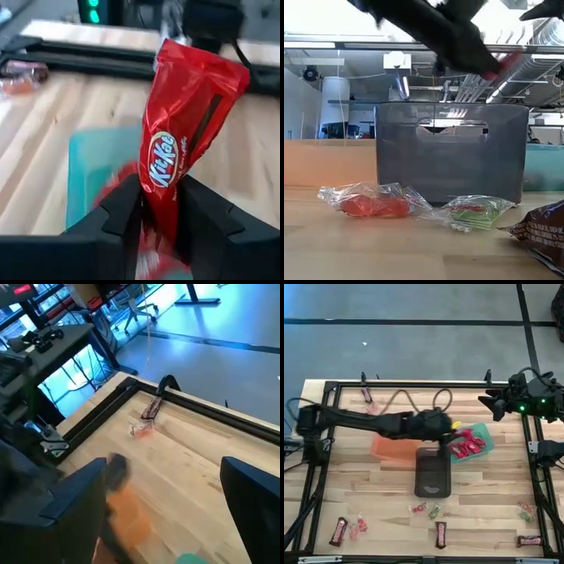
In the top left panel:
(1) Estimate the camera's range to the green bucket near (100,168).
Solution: 33.8 cm
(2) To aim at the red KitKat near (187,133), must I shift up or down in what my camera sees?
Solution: up
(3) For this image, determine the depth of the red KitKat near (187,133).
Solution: 8.4 cm
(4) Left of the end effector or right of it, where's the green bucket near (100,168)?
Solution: left
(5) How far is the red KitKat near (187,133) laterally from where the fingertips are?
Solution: 0.6 cm right
